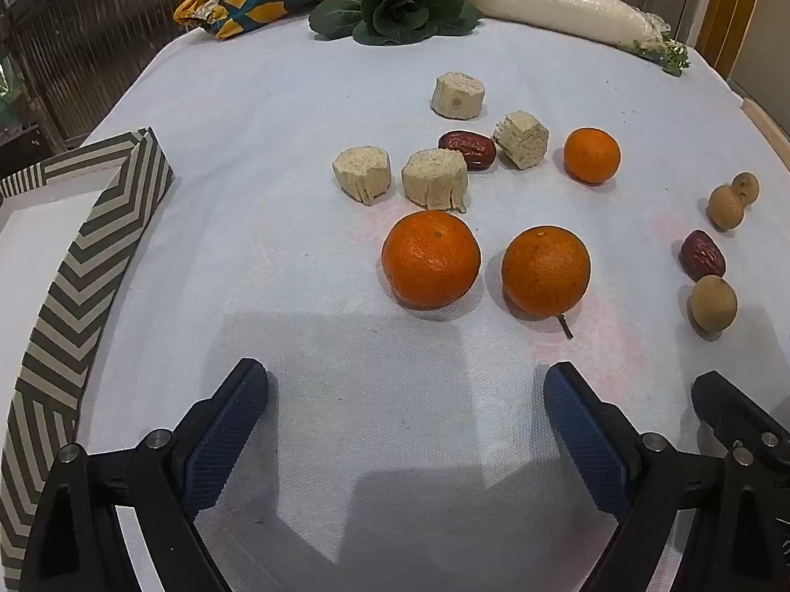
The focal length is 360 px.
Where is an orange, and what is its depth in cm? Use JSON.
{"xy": [431, 258], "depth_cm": 11.3}
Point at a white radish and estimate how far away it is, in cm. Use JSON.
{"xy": [542, 2], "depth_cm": 30.6}
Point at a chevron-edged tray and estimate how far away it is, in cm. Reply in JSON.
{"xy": [125, 221], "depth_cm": 13.6}
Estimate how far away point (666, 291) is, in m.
0.135
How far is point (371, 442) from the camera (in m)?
0.104
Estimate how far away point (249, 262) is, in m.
0.144
